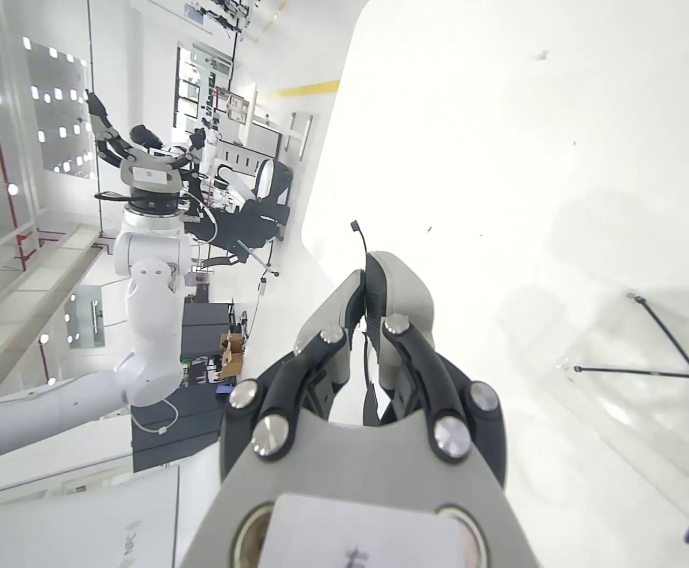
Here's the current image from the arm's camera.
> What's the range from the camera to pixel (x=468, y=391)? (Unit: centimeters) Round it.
around 7 cm
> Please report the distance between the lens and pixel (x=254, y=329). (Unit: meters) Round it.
around 3.98 m
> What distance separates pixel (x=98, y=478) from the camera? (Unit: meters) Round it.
around 3.81 m
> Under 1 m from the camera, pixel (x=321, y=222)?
yes
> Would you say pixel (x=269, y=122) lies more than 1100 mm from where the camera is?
yes
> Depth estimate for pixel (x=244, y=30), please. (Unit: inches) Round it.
around 195 in
